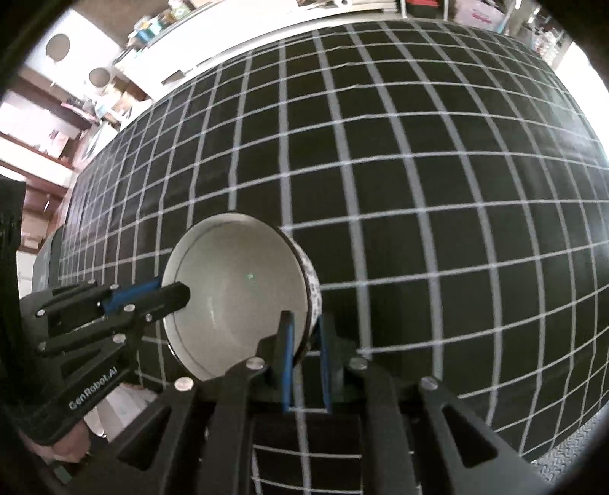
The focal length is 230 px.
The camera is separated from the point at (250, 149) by 204 mm.
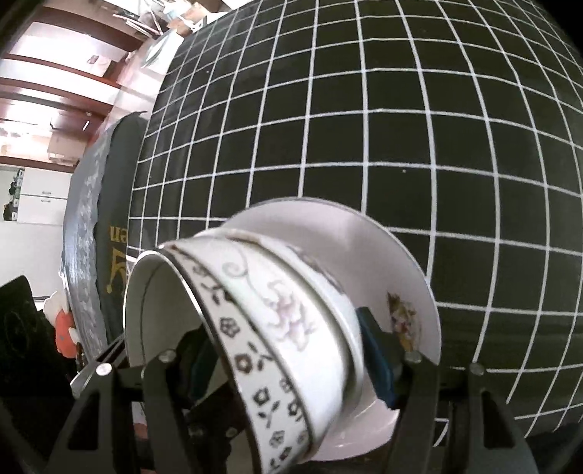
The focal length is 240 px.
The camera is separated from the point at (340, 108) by 175 mm.
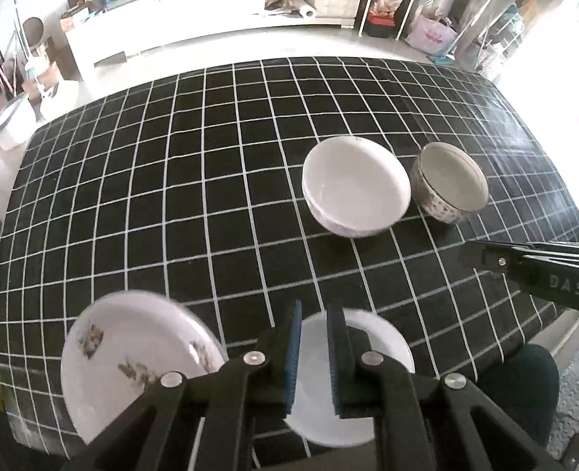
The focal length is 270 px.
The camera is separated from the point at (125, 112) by 361 mm.
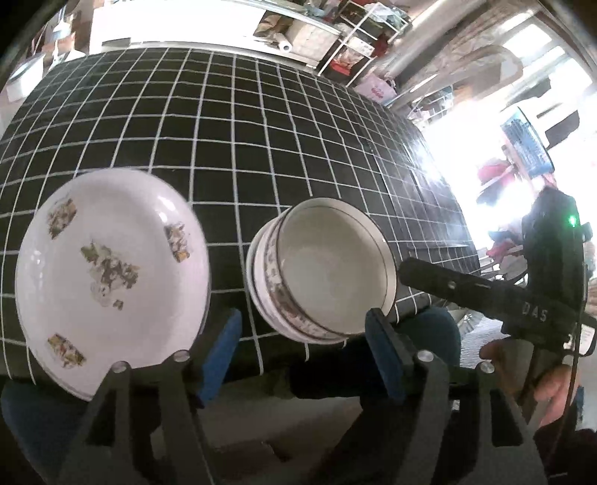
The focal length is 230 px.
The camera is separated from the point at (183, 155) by 223 mm.
